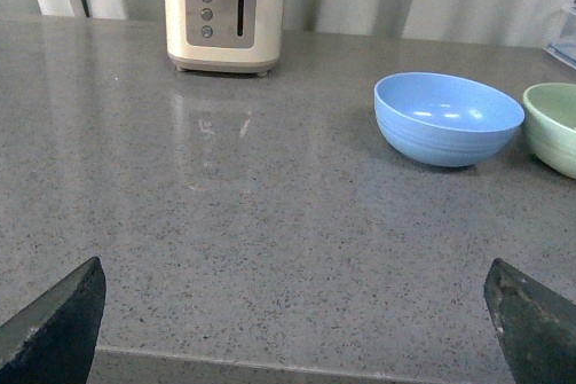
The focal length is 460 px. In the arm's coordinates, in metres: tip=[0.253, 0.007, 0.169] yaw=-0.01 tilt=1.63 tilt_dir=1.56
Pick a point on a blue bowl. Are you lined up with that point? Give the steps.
Blue bowl: pixel (450, 106)
Where the gripper would land if lowered vertically: below the picture
Offset right in the picture: about 0.206 m
Offset up in the picture: about 0.378 m
Picture right, in the arm's axes = (cos(yaw), sin(yaw)) = (cos(-0.01), sin(-0.01)) = (1.000, -0.010)
Picture up, in the arm's axes = (-sin(yaw), cos(yaw)) = (0.010, 1.000)
Move = offset right * picture right + offset up * picture up = 0.206 * (1.000, -0.010) + 0.378 * (0.010, 1.000) = (0.210, 0.376) m
New position = tip + move = (0.253, 0.007) + (0.210, 0.376) = (0.463, 0.383) m
Distance to move = sqrt(0.210^2 + 0.376^2) = 0.431 m
Lined up (within 0.02 m)? 0.431 >= 0.02, so no
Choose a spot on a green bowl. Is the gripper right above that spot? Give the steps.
Green bowl: pixel (558, 143)
Where the gripper would land if lowered vertically: below the picture
Offset right in the picture: about 0.265 m
Offset up in the picture: about 0.286 m
Picture right, in the arm's axes = (cos(yaw), sin(yaw)) = (cos(-0.01), sin(-0.01)) = (1.000, -0.010)
Picture up, in the arm's axes = (-sin(yaw), cos(yaw)) = (0.010, 1.000)
Move = offset right * picture right + offset up * picture up = 0.265 * (1.000, -0.010) + 0.286 * (0.010, 1.000) = (0.268, 0.283) m
New position = tip + move = (0.253, 0.007) + (0.268, 0.283) = (0.521, 0.290) m
Distance to move = sqrt(0.268^2 + 0.283^2) = 0.390 m
Lined up (within 0.02 m)? 0.390 >= 0.02, so no
